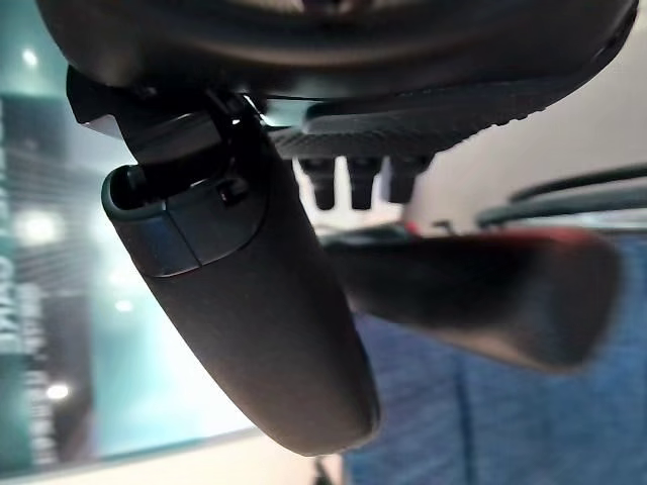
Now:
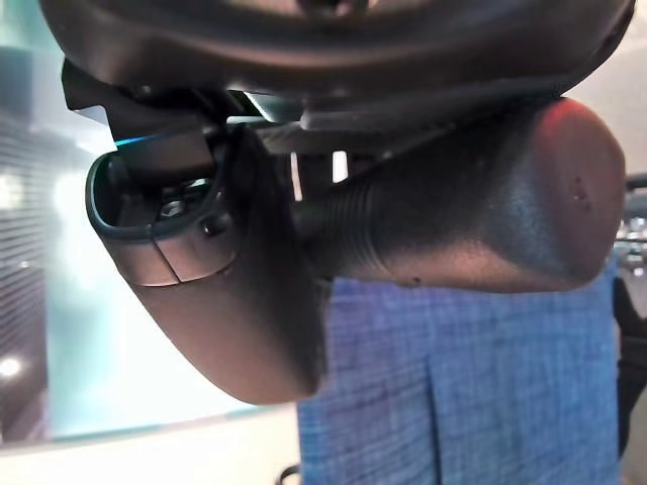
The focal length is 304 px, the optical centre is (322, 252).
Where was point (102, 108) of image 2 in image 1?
on the gripper
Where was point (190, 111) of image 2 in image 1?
on the gripper
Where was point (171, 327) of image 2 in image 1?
on the gripper
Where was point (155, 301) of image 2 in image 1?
on the gripper
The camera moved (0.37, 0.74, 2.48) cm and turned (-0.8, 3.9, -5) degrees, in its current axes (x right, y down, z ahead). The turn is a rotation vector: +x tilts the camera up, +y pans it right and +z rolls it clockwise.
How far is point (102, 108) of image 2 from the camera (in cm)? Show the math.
Match in image 1: it moves with the camera, so can't triangulate
Depth by eye: about 5.1 cm
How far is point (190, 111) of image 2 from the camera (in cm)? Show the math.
Match in image 1: it moves with the camera, so can't triangulate
Depth by eye: about 5.2 cm
